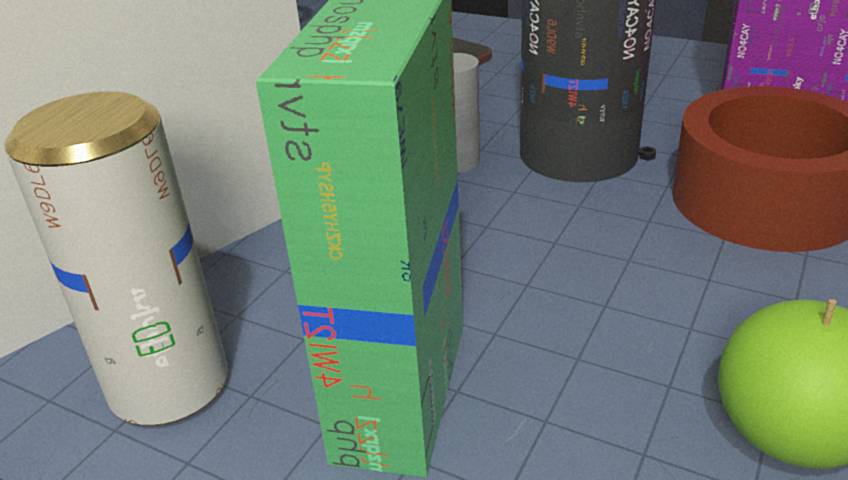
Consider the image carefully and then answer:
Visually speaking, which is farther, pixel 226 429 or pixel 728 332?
pixel 728 332

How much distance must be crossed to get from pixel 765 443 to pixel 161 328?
0.756 ft

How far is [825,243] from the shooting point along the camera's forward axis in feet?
1.35

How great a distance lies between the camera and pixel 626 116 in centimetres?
46.2

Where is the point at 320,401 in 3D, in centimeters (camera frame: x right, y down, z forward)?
(-3.8, 6.0, 29.2)

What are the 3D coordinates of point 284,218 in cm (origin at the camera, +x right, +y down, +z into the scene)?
(-4.4, -0.7, 24.6)

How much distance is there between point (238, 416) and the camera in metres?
0.34

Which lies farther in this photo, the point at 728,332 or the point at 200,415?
the point at 728,332

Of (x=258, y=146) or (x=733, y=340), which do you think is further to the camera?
(x=258, y=146)

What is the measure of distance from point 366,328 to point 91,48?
0.19m

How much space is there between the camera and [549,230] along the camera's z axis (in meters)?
0.44

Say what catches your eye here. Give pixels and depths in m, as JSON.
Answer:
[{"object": "box", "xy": [372, 220], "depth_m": 0.240}]

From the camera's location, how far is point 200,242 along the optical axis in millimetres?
433

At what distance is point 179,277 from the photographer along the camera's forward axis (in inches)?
11.99

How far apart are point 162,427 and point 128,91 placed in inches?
6.17

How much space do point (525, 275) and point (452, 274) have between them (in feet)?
0.28

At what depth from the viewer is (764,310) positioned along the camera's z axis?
0.30 metres

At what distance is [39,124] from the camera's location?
276mm
